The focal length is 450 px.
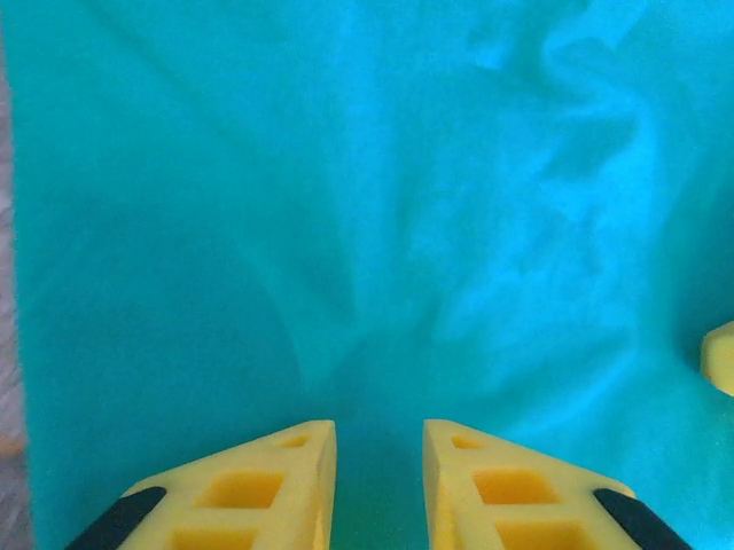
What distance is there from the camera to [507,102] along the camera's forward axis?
0.414 feet

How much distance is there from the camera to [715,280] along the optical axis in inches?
6.09

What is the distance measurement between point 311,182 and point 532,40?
0.083m

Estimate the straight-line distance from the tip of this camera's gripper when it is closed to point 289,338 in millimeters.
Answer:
30

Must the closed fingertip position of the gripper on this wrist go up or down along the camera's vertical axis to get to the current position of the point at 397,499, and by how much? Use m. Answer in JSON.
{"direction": "down", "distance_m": 0.019}

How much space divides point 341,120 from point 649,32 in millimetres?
119

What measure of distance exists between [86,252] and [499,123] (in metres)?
0.105

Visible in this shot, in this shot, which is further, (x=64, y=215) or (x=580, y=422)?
(x=580, y=422)

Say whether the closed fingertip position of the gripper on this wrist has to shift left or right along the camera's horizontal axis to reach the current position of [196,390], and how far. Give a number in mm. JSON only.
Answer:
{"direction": "left", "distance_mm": 38}

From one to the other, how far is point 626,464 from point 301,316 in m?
0.106

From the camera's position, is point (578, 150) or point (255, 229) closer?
point (255, 229)

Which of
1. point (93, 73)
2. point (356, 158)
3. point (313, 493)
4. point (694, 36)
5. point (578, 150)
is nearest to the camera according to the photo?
point (313, 493)

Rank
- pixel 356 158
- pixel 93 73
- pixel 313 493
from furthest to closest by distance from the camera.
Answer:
pixel 356 158, pixel 93 73, pixel 313 493

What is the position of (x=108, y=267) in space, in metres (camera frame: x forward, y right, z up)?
(0.087, -0.052, 0.002)

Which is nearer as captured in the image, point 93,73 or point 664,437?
point 93,73

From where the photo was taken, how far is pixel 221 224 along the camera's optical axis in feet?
0.315

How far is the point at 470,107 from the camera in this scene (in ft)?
0.400

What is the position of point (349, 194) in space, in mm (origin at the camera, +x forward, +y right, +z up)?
(107, -6, 19)

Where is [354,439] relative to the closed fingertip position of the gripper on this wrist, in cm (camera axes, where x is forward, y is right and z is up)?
(1.1, -0.5, -0.3)

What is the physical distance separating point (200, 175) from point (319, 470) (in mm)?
64

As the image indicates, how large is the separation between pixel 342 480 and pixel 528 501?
46 millimetres

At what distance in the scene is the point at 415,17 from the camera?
115 millimetres

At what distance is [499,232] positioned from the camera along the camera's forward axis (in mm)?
120

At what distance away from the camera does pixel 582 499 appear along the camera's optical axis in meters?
0.061

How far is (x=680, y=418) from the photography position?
141 mm

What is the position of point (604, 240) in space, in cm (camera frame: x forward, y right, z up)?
(13.4, 7.0, 1.1)

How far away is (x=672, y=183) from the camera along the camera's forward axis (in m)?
0.150
